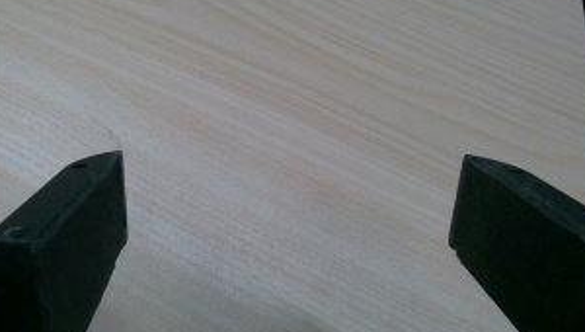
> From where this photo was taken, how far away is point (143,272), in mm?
approx. 122 millimetres
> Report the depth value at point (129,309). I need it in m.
approx. 0.116 metres
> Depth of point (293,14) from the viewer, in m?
approx. 0.210 metres
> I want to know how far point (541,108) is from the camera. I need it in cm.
approx. 22.6 centimetres
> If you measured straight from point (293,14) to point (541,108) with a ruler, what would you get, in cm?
approx. 13.3 centimetres
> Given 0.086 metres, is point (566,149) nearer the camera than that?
no
